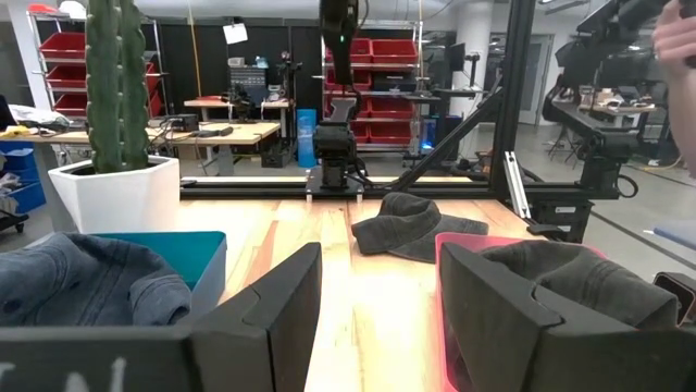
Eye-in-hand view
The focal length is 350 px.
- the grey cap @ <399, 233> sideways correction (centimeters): right 6.4
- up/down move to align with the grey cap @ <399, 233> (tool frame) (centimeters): down 18.2
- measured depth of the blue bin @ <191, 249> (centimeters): 44.4
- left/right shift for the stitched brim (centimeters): right 9.0
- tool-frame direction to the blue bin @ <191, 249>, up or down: down
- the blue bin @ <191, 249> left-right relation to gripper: left
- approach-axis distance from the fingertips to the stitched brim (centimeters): 38.4
